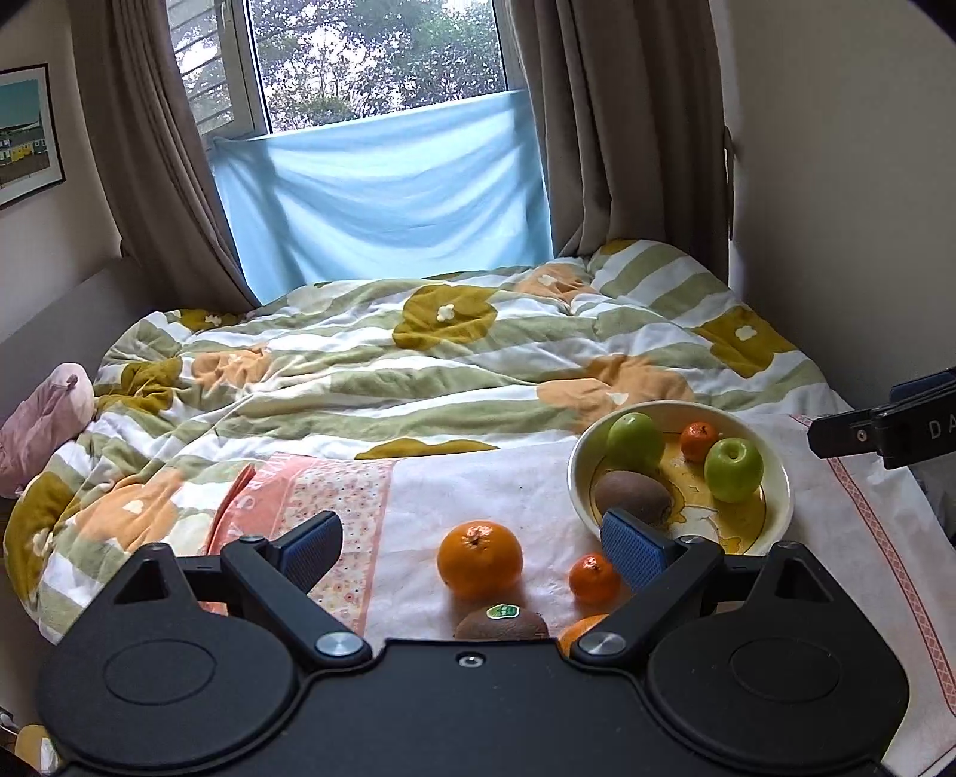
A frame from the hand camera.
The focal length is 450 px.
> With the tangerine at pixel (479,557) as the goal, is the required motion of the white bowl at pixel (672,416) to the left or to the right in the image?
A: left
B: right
A: left
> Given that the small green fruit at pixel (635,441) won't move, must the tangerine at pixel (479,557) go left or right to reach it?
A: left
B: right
B: right
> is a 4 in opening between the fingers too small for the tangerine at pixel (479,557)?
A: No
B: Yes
A: No
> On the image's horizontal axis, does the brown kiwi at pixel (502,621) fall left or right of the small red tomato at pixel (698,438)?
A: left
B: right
A: left
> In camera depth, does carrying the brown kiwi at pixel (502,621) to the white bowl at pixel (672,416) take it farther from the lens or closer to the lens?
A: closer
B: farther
B: farther
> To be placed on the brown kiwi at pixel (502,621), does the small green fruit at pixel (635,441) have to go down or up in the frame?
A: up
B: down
B: down
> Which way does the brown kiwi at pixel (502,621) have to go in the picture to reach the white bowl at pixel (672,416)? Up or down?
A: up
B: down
A: up
